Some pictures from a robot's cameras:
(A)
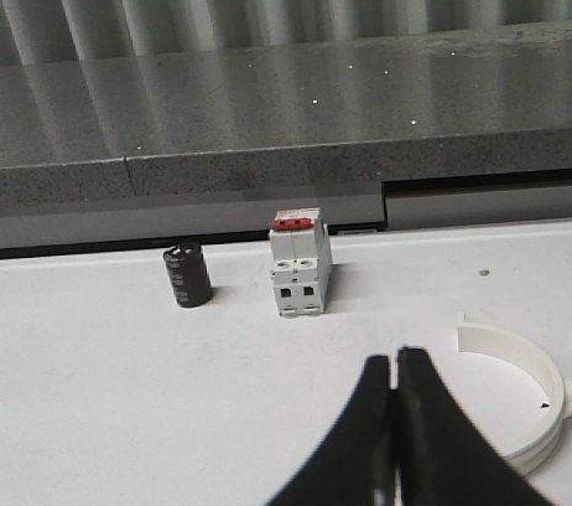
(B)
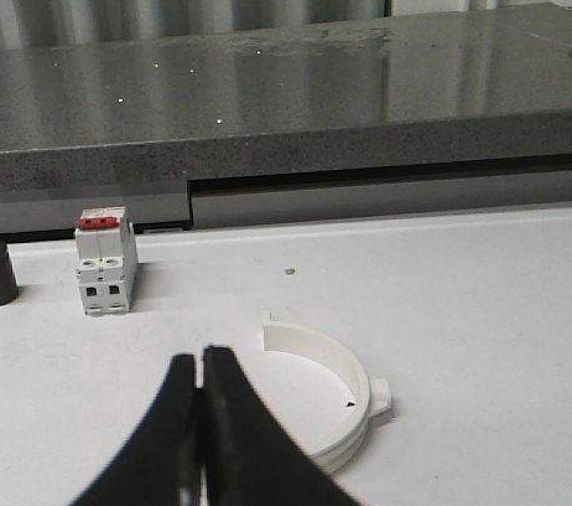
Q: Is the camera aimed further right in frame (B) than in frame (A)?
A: Yes
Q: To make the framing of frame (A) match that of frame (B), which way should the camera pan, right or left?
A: Right
